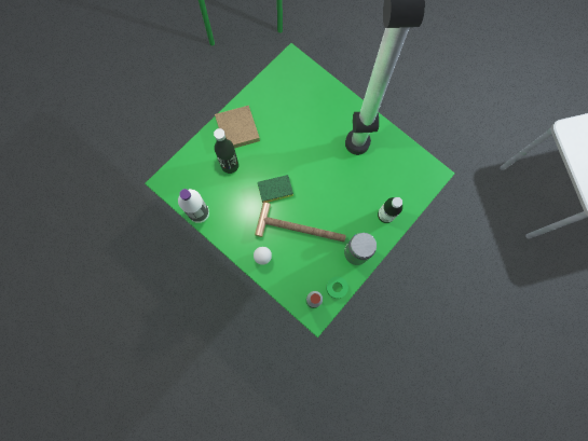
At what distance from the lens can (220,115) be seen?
1424mm

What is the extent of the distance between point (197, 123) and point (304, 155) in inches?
38.62

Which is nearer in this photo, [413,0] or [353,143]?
[413,0]

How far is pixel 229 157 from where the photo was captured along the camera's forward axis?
4.222 ft

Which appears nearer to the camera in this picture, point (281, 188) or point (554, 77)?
point (281, 188)

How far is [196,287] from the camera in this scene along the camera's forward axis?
1.982m

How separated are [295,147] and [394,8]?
64.4 centimetres

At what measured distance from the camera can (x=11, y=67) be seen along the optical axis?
7.400ft

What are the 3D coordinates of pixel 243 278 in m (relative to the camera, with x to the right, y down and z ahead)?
(-0.243, 0.280, 1.996)

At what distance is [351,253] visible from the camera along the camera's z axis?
1.234 metres

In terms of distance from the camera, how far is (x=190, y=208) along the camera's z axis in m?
1.220

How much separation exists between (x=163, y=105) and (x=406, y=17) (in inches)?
64.97

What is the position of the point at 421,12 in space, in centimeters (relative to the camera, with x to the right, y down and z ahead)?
(25.8, -42.2, 85.2)

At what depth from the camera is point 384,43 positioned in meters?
0.951

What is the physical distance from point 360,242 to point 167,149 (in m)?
1.330

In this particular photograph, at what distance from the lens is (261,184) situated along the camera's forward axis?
136.8 centimetres

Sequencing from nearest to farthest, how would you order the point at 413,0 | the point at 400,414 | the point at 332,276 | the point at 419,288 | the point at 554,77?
1. the point at 413,0
2. the point at 332,276
3. the point at 400,414
4. the point at 419,288
5. the point at 554,77
